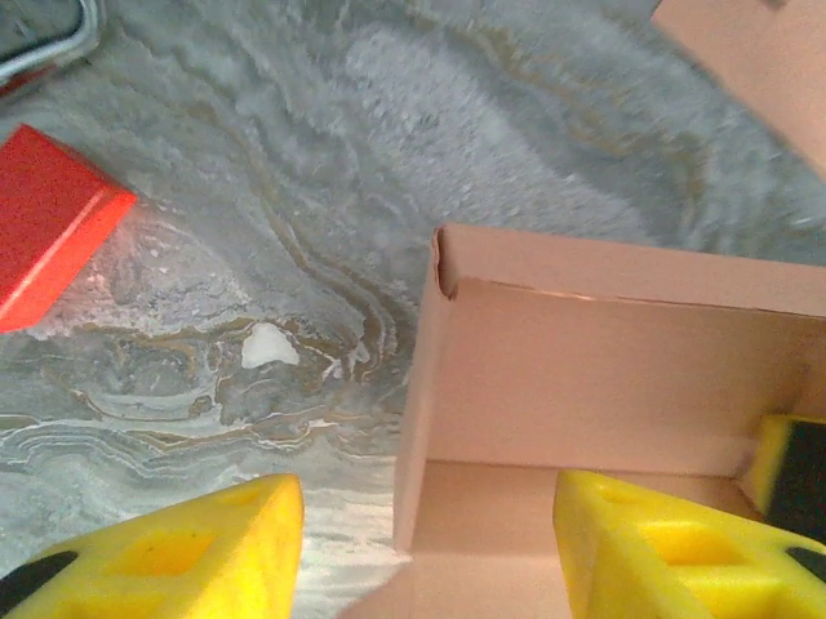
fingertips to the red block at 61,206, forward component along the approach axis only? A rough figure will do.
~8 cm

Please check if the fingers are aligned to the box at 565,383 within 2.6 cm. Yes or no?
No

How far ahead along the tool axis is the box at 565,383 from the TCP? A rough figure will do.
~8 cm

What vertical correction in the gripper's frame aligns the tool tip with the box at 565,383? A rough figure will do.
3 cm down

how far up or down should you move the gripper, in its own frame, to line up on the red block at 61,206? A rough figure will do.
3 cm up

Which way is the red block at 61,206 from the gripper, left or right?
Left

